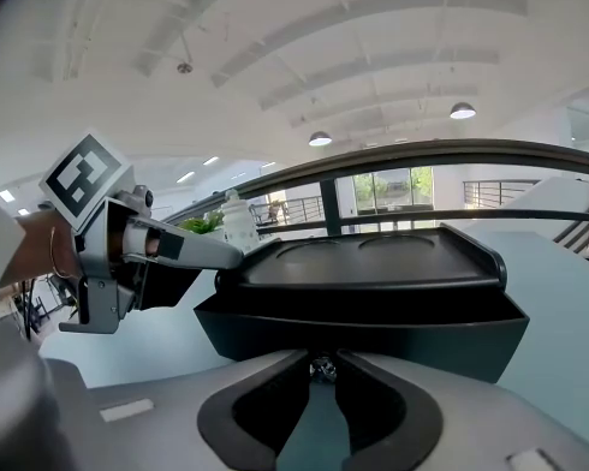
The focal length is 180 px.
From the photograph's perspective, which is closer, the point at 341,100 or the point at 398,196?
the point at 341,100

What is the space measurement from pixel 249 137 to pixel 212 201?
4.249 m

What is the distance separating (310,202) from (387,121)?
377.6 centimetres

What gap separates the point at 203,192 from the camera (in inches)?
289.46

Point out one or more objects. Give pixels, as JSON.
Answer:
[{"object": "small knob", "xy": [322, 369]}, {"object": "box", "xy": [373, 261]}, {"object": "drawer", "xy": [421, 337]}]

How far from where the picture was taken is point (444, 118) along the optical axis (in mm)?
4179

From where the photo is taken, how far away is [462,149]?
0.403 meters

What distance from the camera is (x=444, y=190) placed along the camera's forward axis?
17.508 feet

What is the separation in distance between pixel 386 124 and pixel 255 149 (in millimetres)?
4171

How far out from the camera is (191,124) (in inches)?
133.16

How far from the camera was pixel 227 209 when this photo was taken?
0.480 metres

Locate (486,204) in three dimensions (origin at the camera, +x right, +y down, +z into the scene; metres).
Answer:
(5.203, -1.041, 3.398)

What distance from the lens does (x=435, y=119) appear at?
4.380m

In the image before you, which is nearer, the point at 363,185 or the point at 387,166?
the point at 387,166

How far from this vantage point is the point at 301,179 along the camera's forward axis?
0.740 meters

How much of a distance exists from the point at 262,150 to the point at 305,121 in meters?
1.532

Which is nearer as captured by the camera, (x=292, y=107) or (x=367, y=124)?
(x=292, y=107)

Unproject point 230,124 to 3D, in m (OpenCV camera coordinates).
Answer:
(-1.561, -2.623, 3.993)
